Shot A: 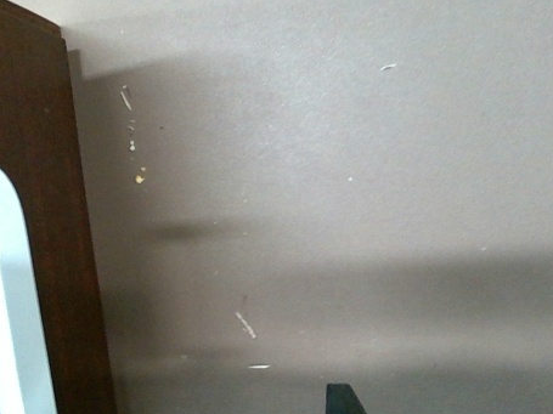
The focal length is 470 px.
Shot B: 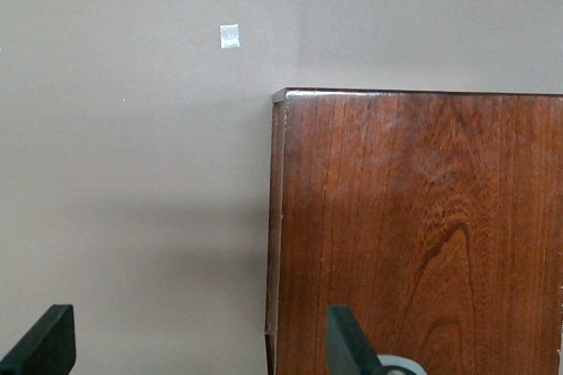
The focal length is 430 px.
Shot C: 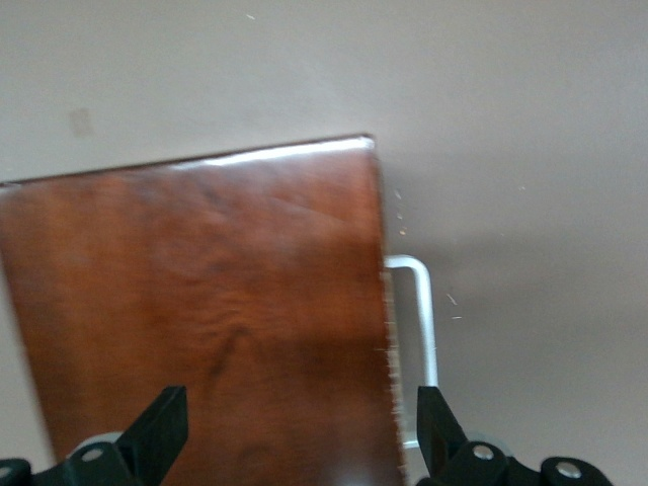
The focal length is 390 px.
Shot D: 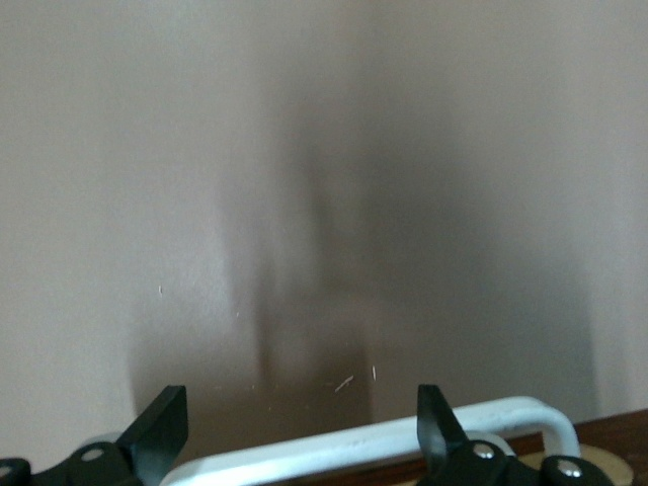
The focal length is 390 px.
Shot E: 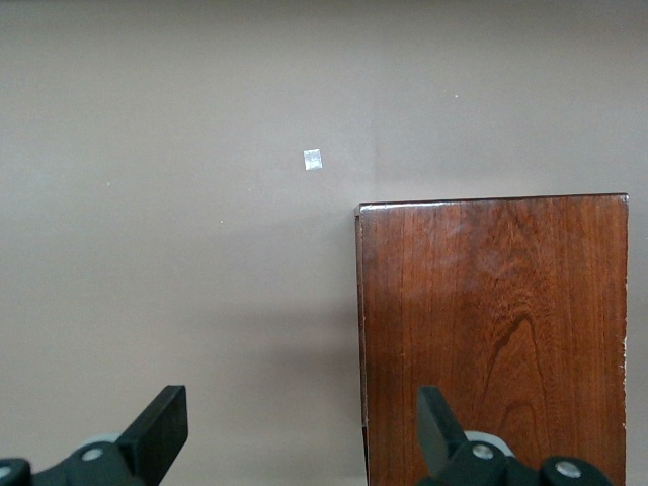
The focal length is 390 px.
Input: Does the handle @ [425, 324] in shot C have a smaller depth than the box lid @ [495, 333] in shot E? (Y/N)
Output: N.
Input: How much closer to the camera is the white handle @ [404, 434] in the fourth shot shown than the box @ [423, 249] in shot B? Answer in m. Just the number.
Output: 0.218
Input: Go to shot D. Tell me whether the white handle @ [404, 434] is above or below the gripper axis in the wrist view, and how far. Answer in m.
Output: 0.014 down
